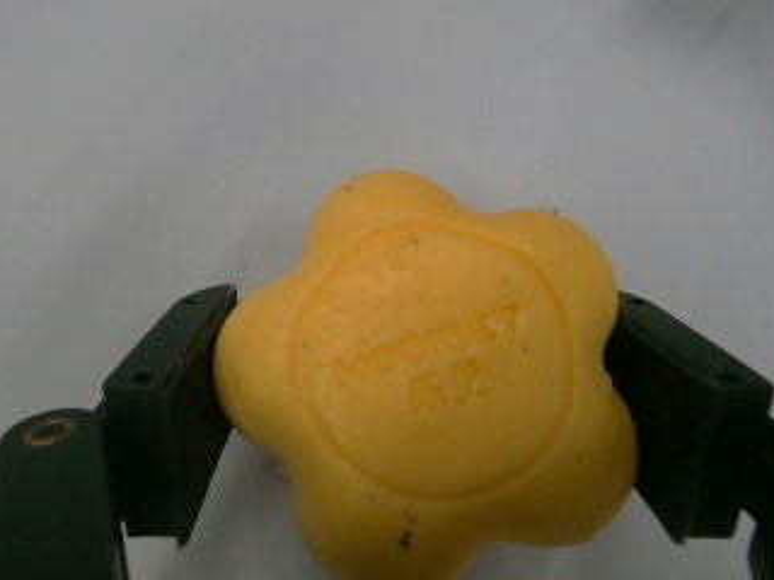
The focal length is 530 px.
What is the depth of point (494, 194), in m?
0.12
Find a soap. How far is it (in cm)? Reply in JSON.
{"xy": [412, 380], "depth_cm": 6.7}
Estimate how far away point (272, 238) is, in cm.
12.4
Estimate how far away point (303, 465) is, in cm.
6.8
